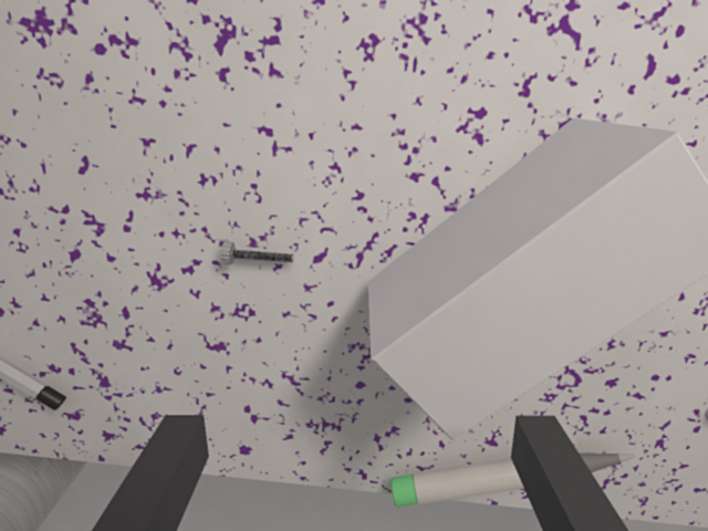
- distance camera the bolt near (x=251, y=254)
- Approximately 0.240 metres.
- What is the distance between the camera and the block near (x=540, y=269)?
- 0.164 metres, roughly.
- Let me check the distance from the point at (x=322, y=455) to the block near (x=540, y=269).
- Around 0.196 metres, point to point.
- Of the point at (x=56, y=94) and the marker near (x=475, y=480), which sits deeper in the scene?
- The marker near (x=475, y=480) is more distant.
- Please give distance of the bolt near (x=251, y=254) from the marker near (x=475, y=480).
- Approximately 0.189 metres.
- Which is the more faraway one, the point at (x=322, y=455) or the point at (x=426, y=129)?
- Looks like the point at (x=322, y=455).
- Is distance camera to the point at (x=314, y=81) smaller than 0.51 metres?
- Yep
- Can you estimate how far the point at (x=637, y=122) is from the point at (x=438, y=404)?
- roughly 0.163 metres
